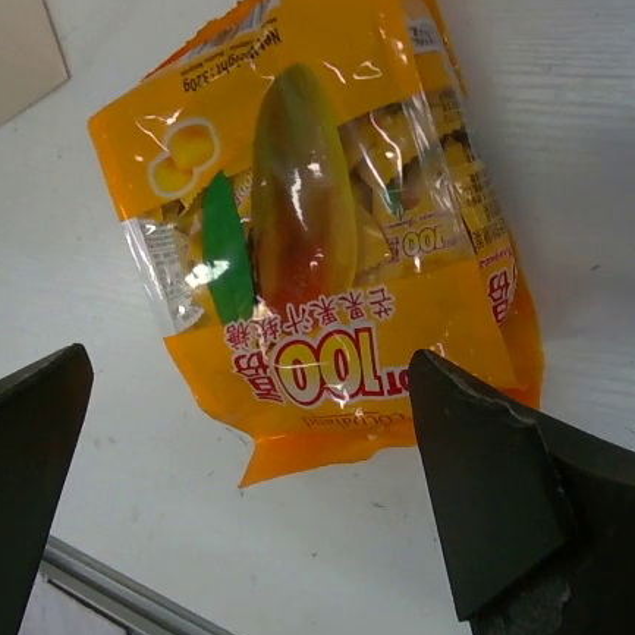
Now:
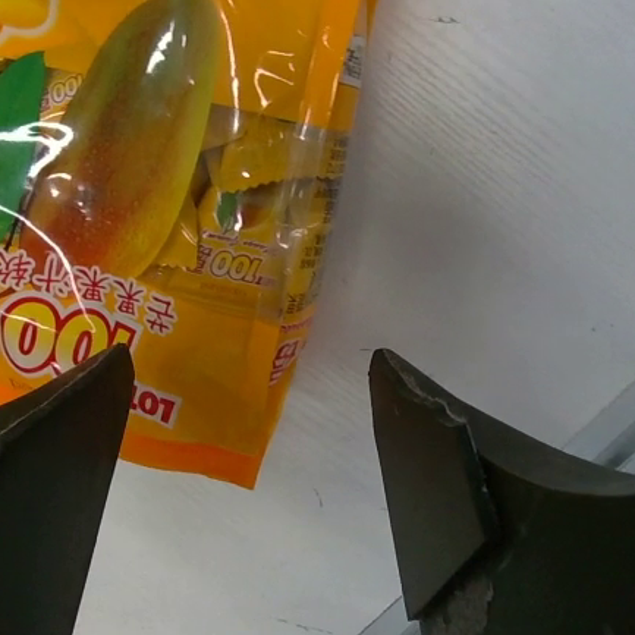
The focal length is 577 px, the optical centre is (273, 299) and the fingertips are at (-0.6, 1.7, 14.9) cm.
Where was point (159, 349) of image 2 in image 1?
[393, 331]
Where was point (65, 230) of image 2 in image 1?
[289, 281]
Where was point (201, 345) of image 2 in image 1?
[422, 309]
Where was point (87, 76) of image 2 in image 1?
[254, 167]
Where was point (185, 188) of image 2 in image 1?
[351, 200]
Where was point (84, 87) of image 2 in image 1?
[255, 175]
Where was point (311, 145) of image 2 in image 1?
[421, 111]
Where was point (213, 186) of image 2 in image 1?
[374, 190]
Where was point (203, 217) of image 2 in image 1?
[379, 217]
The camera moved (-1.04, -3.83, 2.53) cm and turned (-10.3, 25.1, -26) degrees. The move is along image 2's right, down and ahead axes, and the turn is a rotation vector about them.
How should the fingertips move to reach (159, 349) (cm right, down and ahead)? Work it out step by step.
Match in image 1: (393, 331)
Lens distortion: small
With the camera's turn undone = (393, 331) rotated by (10.3, -25.1, 26) degrees = (141, 221)
Parallax in y = 221 - 349 = -128 px
Pixels from centre = 221 - 299 = -78 px
Depth = (focal length × move down - pixels from centre × move ahead) / parallax = (577 × (-3.83) - (-78) × 2.53) / (-128) = (-2209.91 - (-197.34)) / (-128) = -2012.57 / (-128) = 15.7 cm
Right of the camera = (x - centre x) × depth / focal length = (159 - 273) × 15.7 / 577 = -3.1 cm
Down from the camera = (y - centre y) × depth / focal length = (349 - 299) × 15.7 / 577 = 1.4 cm
From the fingertips = (right, down, depth) - fingertips = (-3.1, 1.4, 15.7) - (-0.6, 1.7, 14.9) = (-2.5, -0.3, 0.8) cm
Is that point where the fingertips would close? maybe
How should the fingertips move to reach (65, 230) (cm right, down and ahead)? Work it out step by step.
Match in image 1: (289, 281)
Lens distortion: small
With the camera's turn undone = (289, 281) rotated by (10.3, -25.1, 26) degrees = (61, 120)
Parallax in y = 120 - 230 = -110 px
Pixels from centre = 120 - 299 = -179 px
Depth = (focal length × move down - pixels from centre × move ahead) / parallax = (577 × (-3.83) - (-179) × 2.53) / (-110) = (-2209.91 - (-452.87)) / (-110) = -1757.04 / (-110) = 16.0 cm
Right of the camera = (x - centre x) × depth / focal length = (65 - 273) × 16.0 / 577 = -5.8 cm
Down from the camera = (y - centre y) × depth / focal length = (230 - 299) × 16.0 / 577 = -1.9 cm
From the fingertips = (right, down, depth) - fingertips = (-5.8, -1.9, 16.0) - (-0.6, 1.7, 14.9) = (-5.2, -3.6, 1.1) cm
Is that point where the fingertips would close? no
